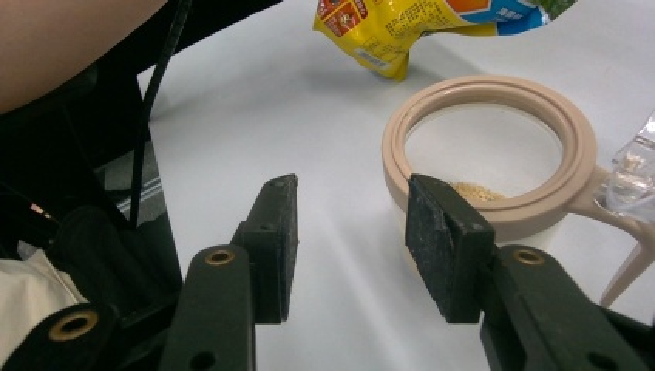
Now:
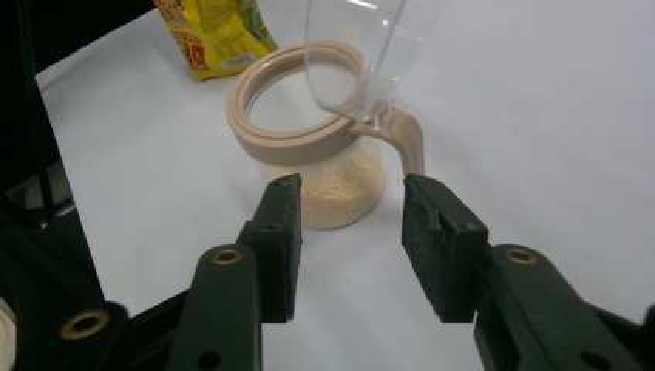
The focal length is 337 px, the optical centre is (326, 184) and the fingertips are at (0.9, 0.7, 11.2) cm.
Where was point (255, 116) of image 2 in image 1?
[411, 147]
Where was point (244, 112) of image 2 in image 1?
[403, 141]
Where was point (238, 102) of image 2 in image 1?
[400, 130]
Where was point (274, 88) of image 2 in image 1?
[446, 119]
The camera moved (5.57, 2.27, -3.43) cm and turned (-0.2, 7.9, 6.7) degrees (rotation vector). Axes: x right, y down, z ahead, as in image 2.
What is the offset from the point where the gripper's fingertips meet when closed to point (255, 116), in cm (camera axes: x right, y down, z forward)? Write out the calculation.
In image 1: (411, 147)
Lens distortion: small
Corrected for the turn = (411, 147) rotated by (0.2, -7.9, -6.7) degrees = (358, 140)
Disparity in x = 358 - 255 = 103 px
Pixels from centre = 358 - 326 = 32 px
Depth = (focal length * move right - pixels from centre * move ahead) / disparity = (337 * 5.57 - 32 * (-3.43)) / 103 = (1877.09 - (-109.76)) / 103 = 1986.85 / 103 = 19.3 cm
Right of the camera = (x - centre x) * depth / focal length = (255 - 326) * 19.3 / 337 = -4.1 cm
Down from the camera = (y - centre y) * depth / focal length = (116 - 184) * 19.3 / 337 = -3.9 cm
Offset = (right, down, depth) - fingertips = (-4.1, -3.9, 19.3) - (0.9, 0.7, 11.2) = (-5.0, -4.6, 8.1) cm
Is that point where the fingertips would close? no
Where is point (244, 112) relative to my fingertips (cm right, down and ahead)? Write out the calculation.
In image 1: (403, 141)
Lens distortion: small
Corrected for the turn = (403, 141) rotated by (0.2, -7.9, -6.7) degrees = (350, 135)
Disparity in x = 350 - 244 = 106 px
Pixels from centre = 350 - 326 = 24 px
Depth = (focal length * move right - pixels from centre * move ahead) / disparity = (337 * 5.57 - 24 * (-3.43)) / 106 = (1877.09 - (-82.32)) / 106 = 1959.41 / 106 = 18.5 cm
Right of the camera = (x - centre x) * depth / focal length = (244 - 326) * 18.5 / 337 = -4.5 cm
Down from the camera = (y - centre y) * depth / focal length = (112 - 184) * 18.5 / 337 = -4.0 cm
Offset = (right, down, depth) - fingertips = (-4.5, -4.0, 18.5) - (0.9, 0.7, 11.2) = (-5.4, -4.7, 7.3) cm
Is that point where the fingertips would close? no
